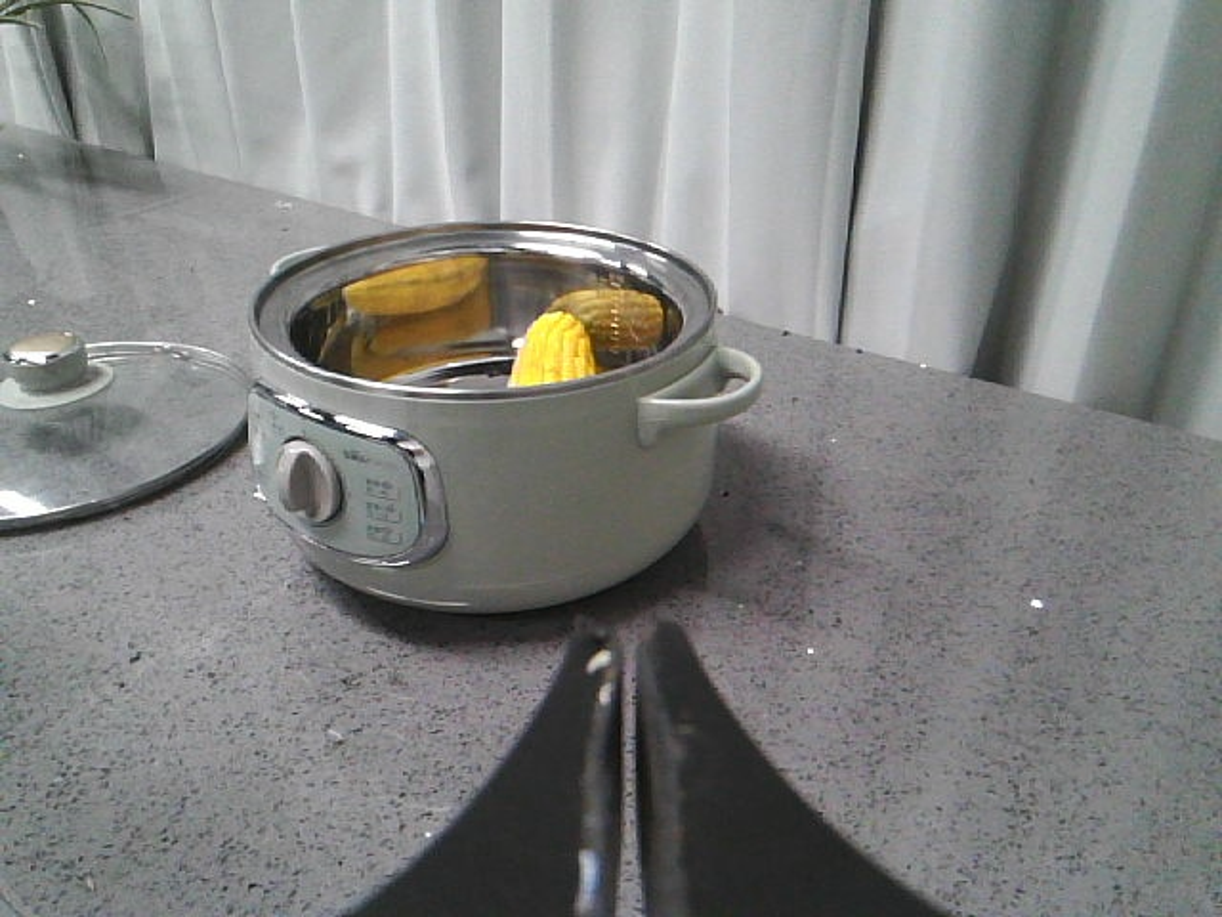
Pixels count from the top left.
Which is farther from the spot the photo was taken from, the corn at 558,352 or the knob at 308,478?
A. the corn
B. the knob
A
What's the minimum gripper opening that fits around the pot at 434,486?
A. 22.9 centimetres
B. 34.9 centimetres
A
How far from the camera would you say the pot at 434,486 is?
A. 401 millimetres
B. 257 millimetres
A
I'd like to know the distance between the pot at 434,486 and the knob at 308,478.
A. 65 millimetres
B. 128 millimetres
A
